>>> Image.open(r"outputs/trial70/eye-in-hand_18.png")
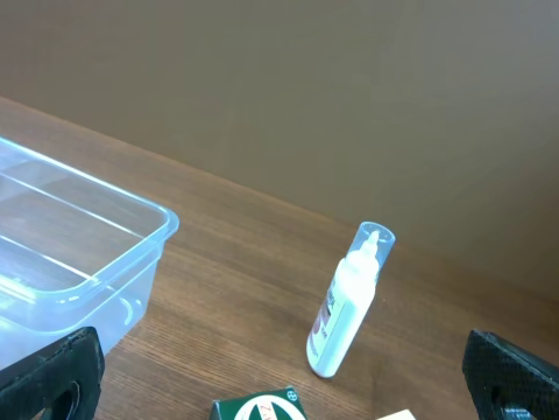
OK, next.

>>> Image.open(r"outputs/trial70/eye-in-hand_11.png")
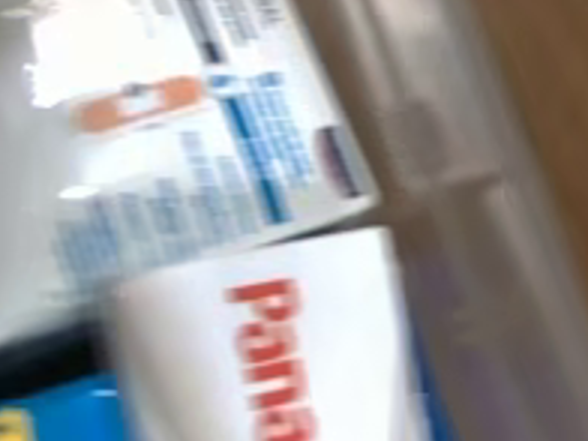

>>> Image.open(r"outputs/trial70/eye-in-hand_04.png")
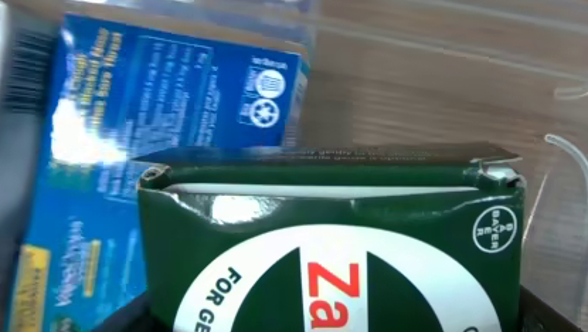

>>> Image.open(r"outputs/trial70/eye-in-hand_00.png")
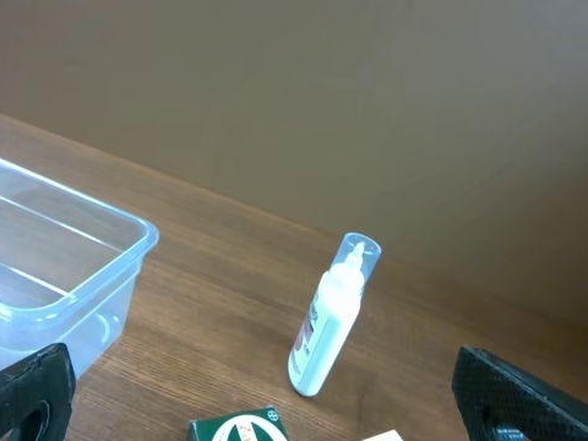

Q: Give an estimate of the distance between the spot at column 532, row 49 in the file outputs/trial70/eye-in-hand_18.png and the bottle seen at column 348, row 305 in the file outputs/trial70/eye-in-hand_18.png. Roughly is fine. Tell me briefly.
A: Around 43 cm, point to point.
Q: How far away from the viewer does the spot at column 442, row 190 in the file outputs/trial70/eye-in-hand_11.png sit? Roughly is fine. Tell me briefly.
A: Depth: 25 cm.
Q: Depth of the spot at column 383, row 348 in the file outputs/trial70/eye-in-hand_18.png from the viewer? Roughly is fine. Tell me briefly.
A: It's about 39 cm away.
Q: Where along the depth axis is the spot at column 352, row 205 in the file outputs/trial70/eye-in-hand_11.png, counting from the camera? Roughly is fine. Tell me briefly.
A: It's 20 cm away.
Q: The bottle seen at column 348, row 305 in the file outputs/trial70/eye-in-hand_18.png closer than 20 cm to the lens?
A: nope
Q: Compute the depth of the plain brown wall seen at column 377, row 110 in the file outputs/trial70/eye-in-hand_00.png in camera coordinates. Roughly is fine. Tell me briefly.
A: I'd estimate 55 cm.
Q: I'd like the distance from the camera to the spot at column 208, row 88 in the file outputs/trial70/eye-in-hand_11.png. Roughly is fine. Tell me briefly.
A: About 20 cm.
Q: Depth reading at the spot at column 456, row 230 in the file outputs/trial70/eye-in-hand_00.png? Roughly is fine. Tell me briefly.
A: 61 cm, roughly.
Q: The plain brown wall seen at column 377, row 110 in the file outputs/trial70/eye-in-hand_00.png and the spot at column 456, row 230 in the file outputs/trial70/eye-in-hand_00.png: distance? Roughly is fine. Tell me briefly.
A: roughly 22 cm
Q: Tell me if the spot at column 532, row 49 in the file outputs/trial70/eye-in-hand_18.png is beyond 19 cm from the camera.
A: yep
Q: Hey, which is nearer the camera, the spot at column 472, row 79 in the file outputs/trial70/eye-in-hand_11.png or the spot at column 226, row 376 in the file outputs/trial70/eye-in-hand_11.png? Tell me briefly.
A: The spot at column 226, row 376 in the file outputs/trial70/eye-in-hand_11.png is closer to the camera.
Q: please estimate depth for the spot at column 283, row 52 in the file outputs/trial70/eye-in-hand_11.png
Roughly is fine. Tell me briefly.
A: Depth: 21 cm.
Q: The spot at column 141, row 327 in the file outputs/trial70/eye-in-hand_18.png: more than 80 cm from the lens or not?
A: nope
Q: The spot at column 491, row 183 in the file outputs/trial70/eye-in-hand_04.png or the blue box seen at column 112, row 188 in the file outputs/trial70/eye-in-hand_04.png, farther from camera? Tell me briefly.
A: My answer is the blue box seen at column 112, row 188 in the file outputs/trial70/eye-in-hand_04.png.
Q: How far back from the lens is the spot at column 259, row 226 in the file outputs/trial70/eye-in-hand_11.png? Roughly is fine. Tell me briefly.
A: Its depth is about 20 cm.
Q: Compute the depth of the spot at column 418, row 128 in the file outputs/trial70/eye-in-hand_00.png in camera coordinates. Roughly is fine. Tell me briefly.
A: Around 55 cm.
